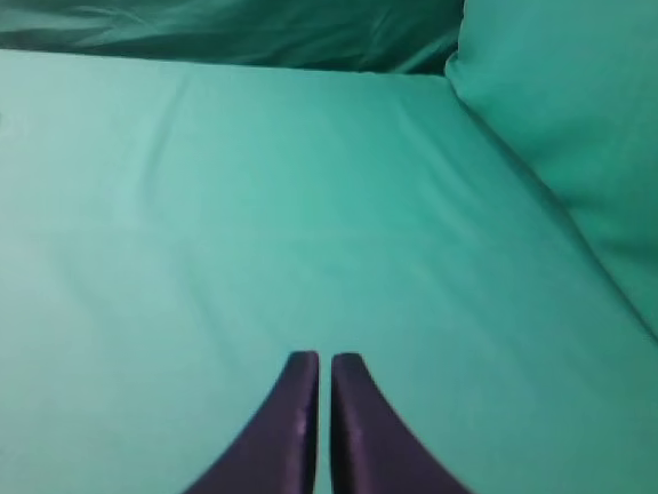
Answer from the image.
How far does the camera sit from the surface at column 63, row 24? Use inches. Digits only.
27.2
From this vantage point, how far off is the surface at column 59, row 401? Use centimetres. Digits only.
27.3
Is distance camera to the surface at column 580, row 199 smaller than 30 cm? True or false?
false
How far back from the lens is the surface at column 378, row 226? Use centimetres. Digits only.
41.6
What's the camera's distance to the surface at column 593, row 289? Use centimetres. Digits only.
37.6
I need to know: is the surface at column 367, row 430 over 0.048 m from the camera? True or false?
true
